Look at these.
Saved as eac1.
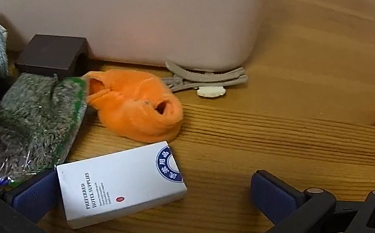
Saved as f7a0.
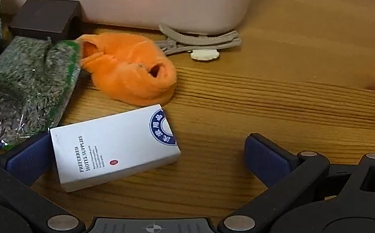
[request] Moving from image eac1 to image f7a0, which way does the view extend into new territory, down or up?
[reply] Down
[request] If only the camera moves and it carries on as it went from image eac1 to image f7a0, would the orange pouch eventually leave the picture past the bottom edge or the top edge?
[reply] The top edge
